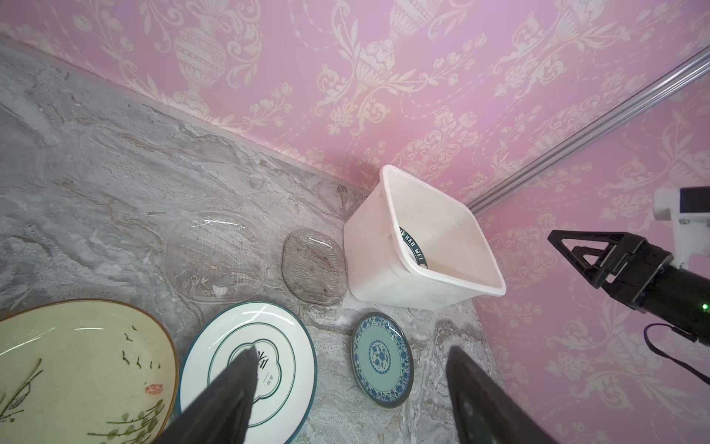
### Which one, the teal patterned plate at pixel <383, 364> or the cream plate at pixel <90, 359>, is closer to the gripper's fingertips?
cream plate

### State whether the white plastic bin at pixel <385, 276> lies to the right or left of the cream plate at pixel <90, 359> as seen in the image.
right

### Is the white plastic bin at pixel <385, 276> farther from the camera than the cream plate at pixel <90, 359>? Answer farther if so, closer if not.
farther

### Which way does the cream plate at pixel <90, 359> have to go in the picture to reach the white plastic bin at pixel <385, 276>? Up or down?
up

